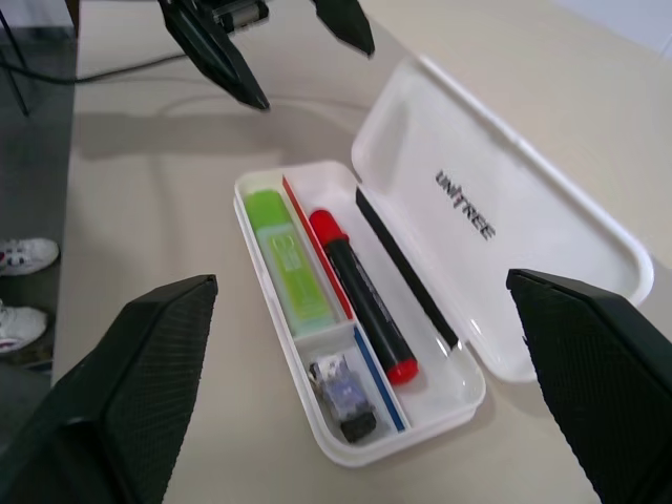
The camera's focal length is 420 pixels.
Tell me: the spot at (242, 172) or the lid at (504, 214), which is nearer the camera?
That would be the lid at (504, 214).
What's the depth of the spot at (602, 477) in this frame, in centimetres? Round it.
I'd say 7cm.
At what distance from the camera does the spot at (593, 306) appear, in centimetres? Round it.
Roughly 7cm.
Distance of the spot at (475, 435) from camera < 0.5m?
Yes
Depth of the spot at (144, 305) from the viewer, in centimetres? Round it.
Its depth is about 7cm.
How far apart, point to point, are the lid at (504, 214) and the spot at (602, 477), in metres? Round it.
Just about 0.16m.
